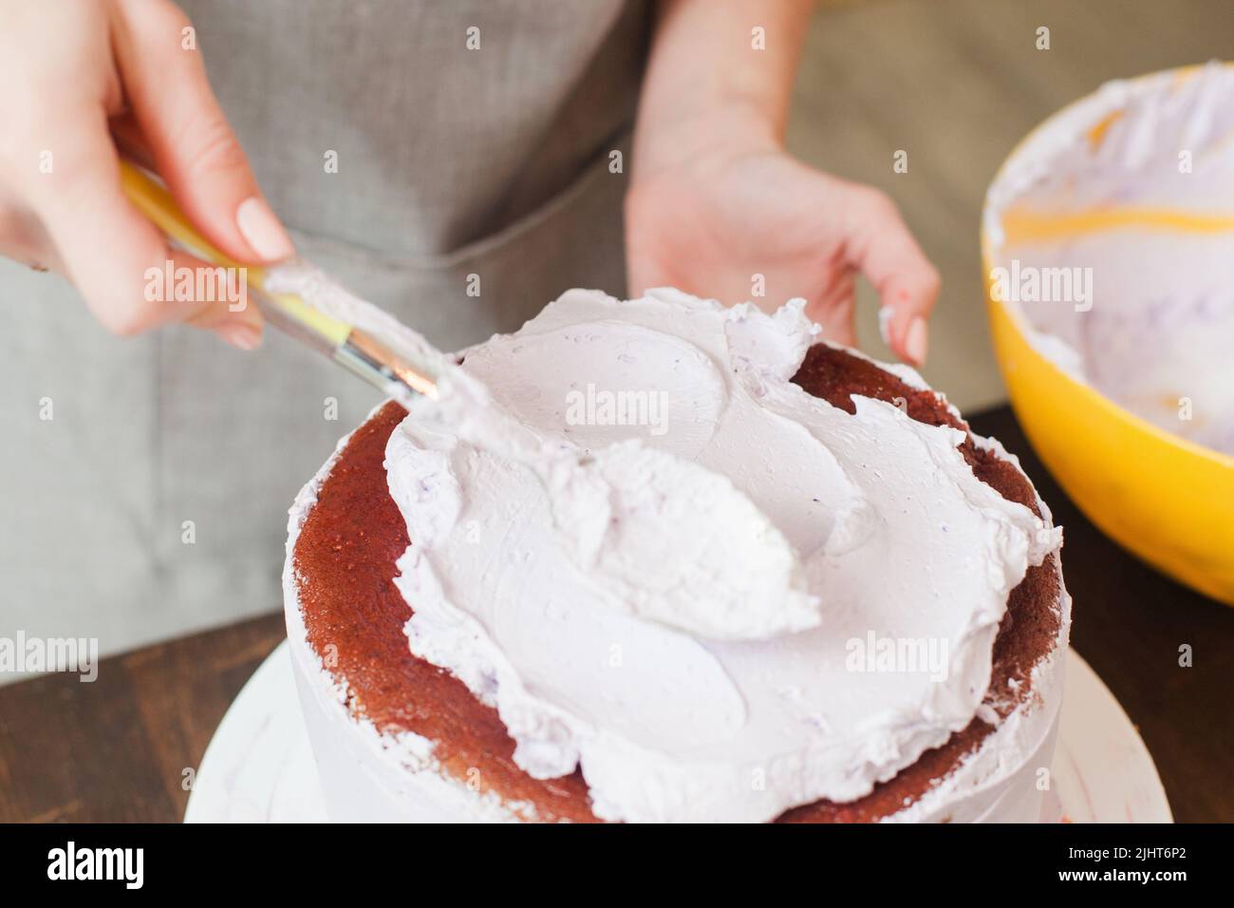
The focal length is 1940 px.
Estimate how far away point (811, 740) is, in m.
0.466
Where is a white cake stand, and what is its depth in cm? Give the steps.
Position in the image: (288, 775)
Opposite edges: (206, 760), (1154, 767)
Apparent span = √((1154 - 206)² + (767 - 760)²) = 948 px
True span ≈ 27.5 cm
Depth = focal length × true span / apparent span = 1940 × 27.5 / 948 = 56.3 cm
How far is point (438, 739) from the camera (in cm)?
48.1
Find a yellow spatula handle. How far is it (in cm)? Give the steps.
Position in the image: (209, 252)
Opposite edges: (120, 176), (342, 344)
Apparent span = √((342 - 120)² + (344 - 176)²) = 278 px
True span ≈ 7.0 cm
Depth = focal length × true span / apparent span = 1940 × 7.0 / 278 = 48.8 cm
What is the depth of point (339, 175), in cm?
67.4
